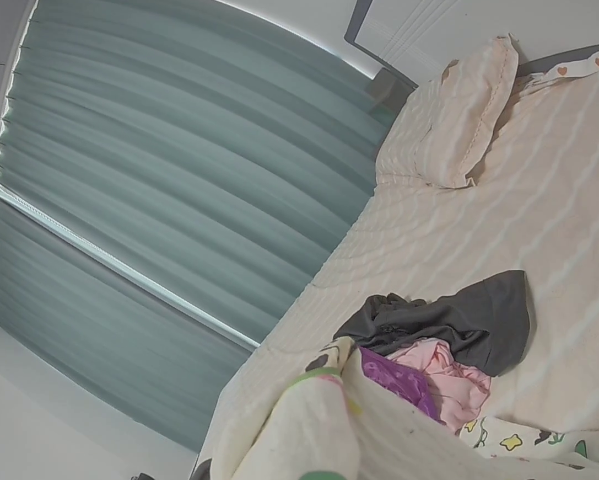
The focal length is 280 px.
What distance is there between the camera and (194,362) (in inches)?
76.59

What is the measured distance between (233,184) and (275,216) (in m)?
0.298

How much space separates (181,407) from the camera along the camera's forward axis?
2.083 metres

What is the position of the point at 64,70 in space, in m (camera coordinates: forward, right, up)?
(1.380, -1.403, 1.229)

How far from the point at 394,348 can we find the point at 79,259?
85.79 inches

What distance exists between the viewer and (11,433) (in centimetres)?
134.0

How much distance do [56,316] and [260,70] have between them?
2.479 m

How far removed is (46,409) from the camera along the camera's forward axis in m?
1.590

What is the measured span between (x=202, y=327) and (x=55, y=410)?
1.771 meters

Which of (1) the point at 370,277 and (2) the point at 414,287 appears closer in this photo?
(2) the point at 414,287

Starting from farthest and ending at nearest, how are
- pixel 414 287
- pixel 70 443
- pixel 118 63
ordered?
pixel 70 443, pixel 118 63, pixel 414 287

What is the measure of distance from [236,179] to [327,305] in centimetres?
96.2

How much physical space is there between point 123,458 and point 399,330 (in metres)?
2.768

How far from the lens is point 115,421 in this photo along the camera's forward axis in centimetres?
195.9

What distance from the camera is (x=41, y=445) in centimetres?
146.1

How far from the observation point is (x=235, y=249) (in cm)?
173.6

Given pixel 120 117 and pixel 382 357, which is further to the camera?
pixel 120 117

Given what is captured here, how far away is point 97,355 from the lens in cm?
193.6

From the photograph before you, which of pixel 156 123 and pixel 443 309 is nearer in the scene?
pixel 443 309

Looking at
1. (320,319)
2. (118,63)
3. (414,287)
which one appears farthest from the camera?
(118,63)

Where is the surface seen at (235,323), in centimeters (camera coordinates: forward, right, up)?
(186.5, -43.3, -56.6)

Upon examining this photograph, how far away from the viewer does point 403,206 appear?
91.1 cm

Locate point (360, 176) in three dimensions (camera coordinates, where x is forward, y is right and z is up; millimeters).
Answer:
(1651, 343, 356)
